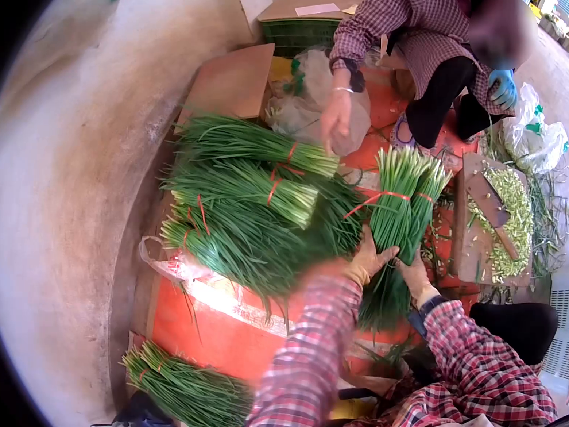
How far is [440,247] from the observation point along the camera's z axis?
606 mm

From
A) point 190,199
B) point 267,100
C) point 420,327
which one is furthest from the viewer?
point 267,100

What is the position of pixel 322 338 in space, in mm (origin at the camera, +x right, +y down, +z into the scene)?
(52, 194, 306)

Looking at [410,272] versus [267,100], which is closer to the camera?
[410,272]

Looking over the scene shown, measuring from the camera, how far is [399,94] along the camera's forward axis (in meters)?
0.79

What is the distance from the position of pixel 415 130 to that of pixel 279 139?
16.95 inches

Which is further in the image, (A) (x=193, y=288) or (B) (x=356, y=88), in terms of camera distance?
(A) (x=193, y=288)

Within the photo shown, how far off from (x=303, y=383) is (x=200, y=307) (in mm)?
608

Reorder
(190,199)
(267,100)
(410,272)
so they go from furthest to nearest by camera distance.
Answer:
(267,100)
(190,199)
(410,272)

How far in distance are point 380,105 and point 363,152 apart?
0.822 ft

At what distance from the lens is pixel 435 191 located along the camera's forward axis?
522mm

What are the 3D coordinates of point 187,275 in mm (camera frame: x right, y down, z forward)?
(-325, 199, 672)

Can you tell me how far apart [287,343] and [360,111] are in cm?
68.5

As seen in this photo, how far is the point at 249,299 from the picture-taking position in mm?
695

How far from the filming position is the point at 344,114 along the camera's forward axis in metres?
0.43

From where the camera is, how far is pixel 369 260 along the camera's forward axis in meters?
0.45

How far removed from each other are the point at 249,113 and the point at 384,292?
0.62 meters

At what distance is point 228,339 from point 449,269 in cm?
77.6

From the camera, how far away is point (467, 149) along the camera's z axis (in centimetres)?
66.5

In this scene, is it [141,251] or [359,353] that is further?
[141,251]

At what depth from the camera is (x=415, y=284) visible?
17.15 inches

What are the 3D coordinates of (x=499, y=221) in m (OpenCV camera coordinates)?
(0.626, 0.026, 0.433)

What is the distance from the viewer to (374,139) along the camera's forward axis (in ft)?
2.48
